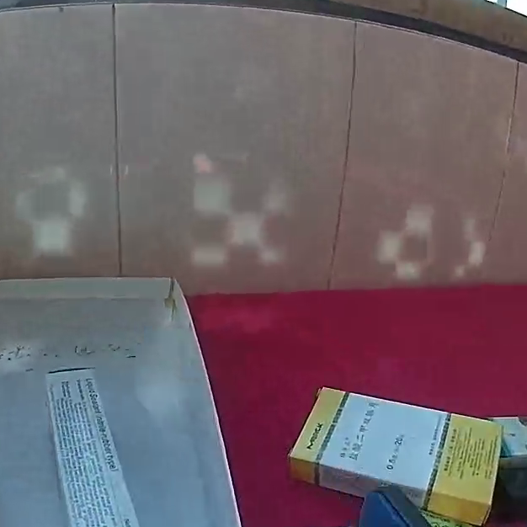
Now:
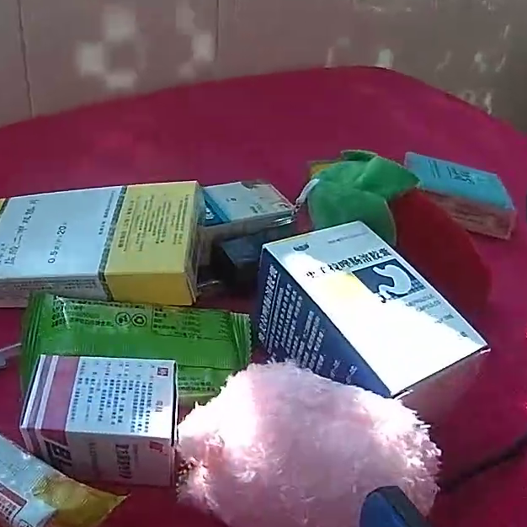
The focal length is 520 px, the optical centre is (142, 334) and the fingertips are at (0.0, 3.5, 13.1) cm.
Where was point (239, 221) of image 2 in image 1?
[517, 457]
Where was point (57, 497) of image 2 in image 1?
out of view
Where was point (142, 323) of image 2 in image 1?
out of view
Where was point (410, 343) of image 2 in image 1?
out of view
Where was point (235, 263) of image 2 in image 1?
[510, 493]
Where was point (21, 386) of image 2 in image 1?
out of view
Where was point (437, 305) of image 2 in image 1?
out of view
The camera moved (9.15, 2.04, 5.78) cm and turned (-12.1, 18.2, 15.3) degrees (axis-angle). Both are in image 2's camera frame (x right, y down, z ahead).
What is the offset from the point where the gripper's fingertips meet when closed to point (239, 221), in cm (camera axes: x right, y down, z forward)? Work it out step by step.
Same point in image 1: (517, 457)
Lens distortion: too large to triangulate
Depth ~ 24.9 cm
Right of the camera ~ 4.8 cm
Down from the camera ~ -5.6 cm
Offset = (right, down, depth) - fingertips = (4.8, -5.6, 24.9) - (0.0, 3.5, 13.1) = (4.8, -9.1, 11.8) cm
If I closed now, would that point be between the fingertips? no
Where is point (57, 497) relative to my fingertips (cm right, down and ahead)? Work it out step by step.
Same point in image 1: out of view, so can't triangulate
Depth ~ 15.1 cm
Right of the camera ~ -2.6 cm
Down from the camera ~ 4.9 cm
Offset = (right, down, depth) - fingertips = (-2.6, 4.9, 15.1) - (0.0, 3.5, 13.1) = (-2.6, 1.4, 2.0) cm
If I closed now, would that point be between the fingertips? no
